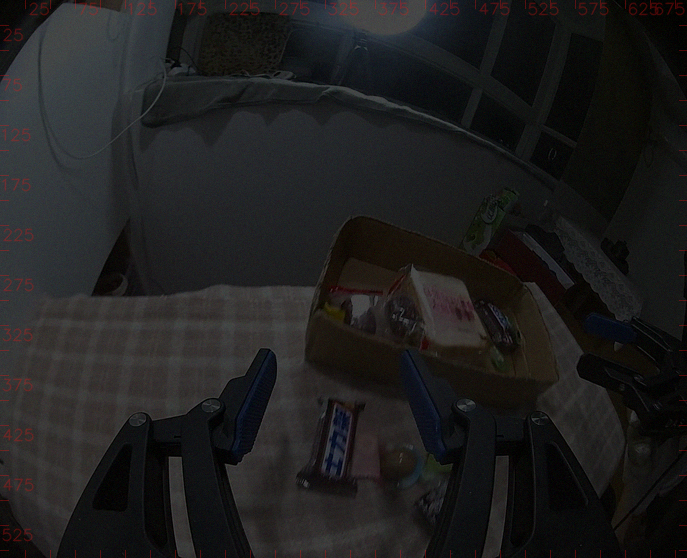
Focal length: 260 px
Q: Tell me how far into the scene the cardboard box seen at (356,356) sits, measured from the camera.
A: 20.0 centimeters
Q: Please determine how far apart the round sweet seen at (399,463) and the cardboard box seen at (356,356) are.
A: 9.3 centimeters
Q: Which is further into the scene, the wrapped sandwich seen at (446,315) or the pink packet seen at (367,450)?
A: The wrapped sandwich
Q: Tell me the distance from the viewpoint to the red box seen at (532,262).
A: 72.2 centimeters
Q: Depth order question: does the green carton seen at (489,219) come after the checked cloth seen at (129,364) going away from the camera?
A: Yep
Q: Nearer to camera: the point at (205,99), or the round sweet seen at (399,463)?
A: The round sweet seen at (399,463)
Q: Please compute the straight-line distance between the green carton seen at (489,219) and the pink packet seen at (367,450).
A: 91.2 centimeters
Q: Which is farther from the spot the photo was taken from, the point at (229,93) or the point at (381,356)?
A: The point at (229,93)
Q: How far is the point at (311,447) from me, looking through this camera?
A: 17.2 centimeters
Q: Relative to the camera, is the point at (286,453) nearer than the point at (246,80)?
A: Yep
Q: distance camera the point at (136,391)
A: 15.8 centimeters
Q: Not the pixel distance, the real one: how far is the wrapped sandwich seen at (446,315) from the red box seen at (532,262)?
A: 73.8 centimeters
